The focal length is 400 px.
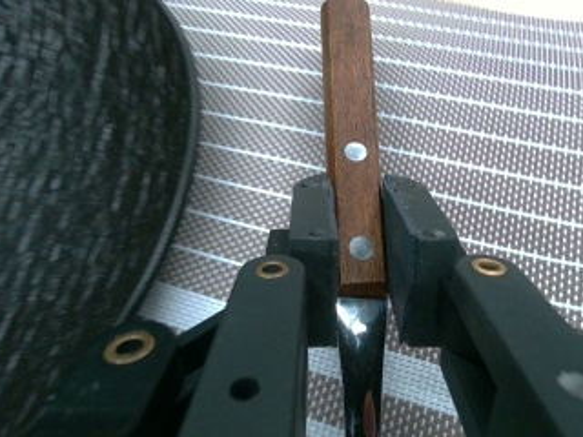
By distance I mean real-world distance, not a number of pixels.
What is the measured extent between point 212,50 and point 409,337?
0.14 meters

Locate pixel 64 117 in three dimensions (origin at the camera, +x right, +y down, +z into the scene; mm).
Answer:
(-79, -36, 146)

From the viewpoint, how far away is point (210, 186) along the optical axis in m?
0.14

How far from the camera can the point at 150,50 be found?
13.8 centimetres

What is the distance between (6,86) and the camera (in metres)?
0.16

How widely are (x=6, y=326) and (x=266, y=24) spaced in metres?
0.14

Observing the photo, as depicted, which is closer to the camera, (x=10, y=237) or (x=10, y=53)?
(x=10, y=237)

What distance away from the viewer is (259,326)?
2.32 inches

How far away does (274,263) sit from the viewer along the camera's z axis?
74 millimetres

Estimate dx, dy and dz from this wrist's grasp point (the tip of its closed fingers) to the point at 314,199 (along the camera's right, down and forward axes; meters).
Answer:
(-0.014, -0.011, -0.018)

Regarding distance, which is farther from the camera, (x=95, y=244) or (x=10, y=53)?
(x=10, y=53)

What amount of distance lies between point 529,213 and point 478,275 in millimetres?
64

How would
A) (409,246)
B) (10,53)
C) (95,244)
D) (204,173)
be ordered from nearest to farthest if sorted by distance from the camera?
(409,246) → (95,244) → (204,173) → (10,53)

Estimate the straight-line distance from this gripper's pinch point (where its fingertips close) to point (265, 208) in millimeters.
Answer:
35

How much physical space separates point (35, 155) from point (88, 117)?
2.2 centimetres

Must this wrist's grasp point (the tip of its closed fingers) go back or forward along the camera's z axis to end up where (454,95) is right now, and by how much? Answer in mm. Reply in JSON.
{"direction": "forward", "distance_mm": 25}

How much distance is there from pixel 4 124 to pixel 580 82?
0.21 m

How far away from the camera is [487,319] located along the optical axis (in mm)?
57

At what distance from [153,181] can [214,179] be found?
0.03 m

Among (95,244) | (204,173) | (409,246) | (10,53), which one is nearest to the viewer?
(409,246)

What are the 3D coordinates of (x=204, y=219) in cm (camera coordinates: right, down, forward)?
(-2.8, 0.0, 13.3)

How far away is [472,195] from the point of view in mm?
120

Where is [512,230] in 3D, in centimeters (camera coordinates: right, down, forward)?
(6.7, 0.4, 11.4)

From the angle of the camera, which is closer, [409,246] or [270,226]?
[409,246]

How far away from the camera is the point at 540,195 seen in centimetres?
11.6

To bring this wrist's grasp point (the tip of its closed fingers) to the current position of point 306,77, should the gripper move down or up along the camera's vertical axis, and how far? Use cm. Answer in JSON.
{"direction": "up", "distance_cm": 6.0}

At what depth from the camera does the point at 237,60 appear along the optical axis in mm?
159
